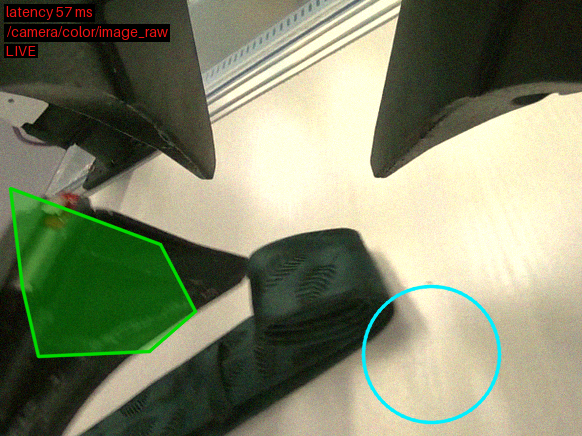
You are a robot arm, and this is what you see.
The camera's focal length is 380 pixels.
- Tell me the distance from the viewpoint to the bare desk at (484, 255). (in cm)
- About 19.6 cm
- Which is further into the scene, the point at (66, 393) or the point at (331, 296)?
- The point at (331, 296)
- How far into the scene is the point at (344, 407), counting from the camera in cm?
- About 20.0 cm
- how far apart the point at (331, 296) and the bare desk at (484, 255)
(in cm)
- About 8.4 cm
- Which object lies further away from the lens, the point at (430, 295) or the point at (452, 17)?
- The point at (430, 295)
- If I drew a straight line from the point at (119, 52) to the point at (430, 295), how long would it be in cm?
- About 18.7 cm
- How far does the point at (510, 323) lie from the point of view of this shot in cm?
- About 17.3 cm
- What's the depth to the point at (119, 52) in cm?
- About 6.8 cm
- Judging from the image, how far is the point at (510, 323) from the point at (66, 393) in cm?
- About 19.0 cm
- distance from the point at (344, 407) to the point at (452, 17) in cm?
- About 19.0 cm
